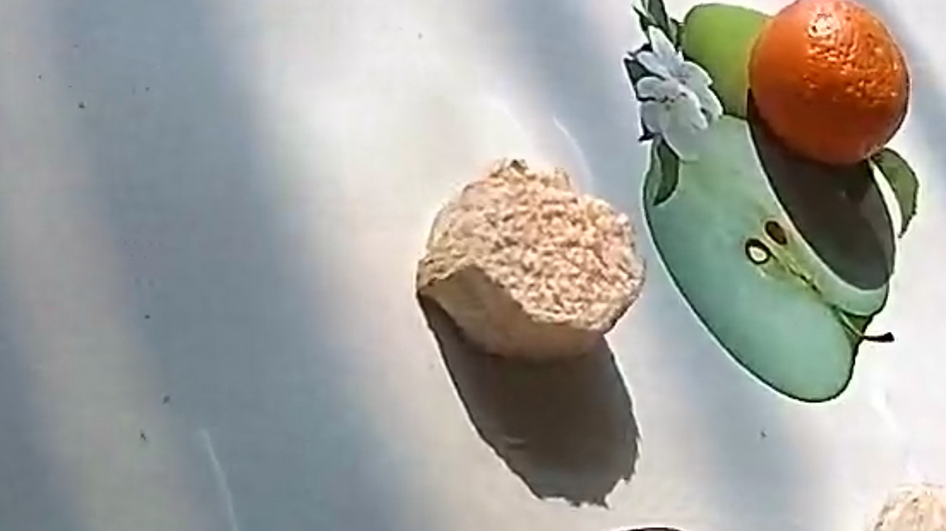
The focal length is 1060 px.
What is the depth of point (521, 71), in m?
0.175
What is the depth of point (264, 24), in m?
0.151
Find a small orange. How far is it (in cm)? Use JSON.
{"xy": [825, 79], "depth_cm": 19.0}
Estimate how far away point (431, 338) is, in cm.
14.5
